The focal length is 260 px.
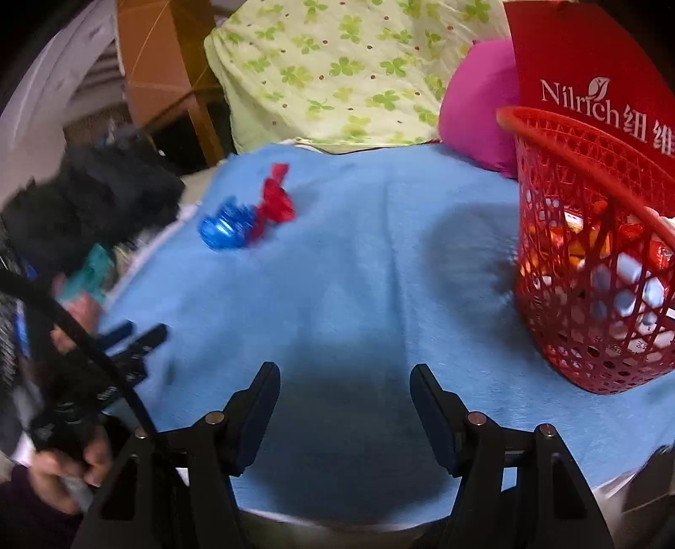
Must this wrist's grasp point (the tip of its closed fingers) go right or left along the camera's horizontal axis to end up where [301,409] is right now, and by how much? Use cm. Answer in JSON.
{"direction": "left", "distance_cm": 2.8}

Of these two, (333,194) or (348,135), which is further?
(348,135)

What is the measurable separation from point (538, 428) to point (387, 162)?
1.790 ft

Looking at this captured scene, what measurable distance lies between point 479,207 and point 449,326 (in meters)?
0.198

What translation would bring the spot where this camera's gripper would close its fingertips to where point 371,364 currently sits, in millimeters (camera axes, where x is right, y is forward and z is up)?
(19, 42, -9)

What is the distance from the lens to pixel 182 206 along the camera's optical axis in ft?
2.333

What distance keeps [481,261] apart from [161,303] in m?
0.396

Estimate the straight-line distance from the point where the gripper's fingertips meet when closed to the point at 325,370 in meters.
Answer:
0.051

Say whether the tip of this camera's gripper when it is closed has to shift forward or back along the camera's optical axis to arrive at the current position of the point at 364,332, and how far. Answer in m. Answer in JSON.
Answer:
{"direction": "forward", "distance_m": 0.061}

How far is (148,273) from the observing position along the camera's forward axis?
1.309 feet

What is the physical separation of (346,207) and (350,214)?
27 millimetres

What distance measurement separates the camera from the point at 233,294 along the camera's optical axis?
0.884ft

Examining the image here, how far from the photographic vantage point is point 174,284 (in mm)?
331

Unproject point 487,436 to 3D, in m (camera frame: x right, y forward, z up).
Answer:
(0.045, 0.063, -0.043)

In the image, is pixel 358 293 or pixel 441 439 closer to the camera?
pixel 441 439

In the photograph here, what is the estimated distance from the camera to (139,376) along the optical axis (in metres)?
0.140

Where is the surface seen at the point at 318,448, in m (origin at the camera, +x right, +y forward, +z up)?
(-0.014, 0.140, -0.093)

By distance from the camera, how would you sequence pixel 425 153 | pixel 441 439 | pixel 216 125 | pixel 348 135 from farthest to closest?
pixel 216 125, pixel 348 135, pixel 425 153, pixel 441 439

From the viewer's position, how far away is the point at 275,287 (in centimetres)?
25.8

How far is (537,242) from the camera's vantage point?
113 millimetres

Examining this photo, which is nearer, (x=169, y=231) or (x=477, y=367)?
(x=477, y=367)

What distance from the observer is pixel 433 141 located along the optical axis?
0.721m

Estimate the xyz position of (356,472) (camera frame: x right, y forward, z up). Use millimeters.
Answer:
(8, 126, -102)

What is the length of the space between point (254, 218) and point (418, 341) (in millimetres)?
301

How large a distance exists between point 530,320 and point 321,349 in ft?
0.508

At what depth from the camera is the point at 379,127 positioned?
2.436ft

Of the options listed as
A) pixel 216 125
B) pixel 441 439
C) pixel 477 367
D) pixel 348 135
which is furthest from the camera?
pixel 216 125
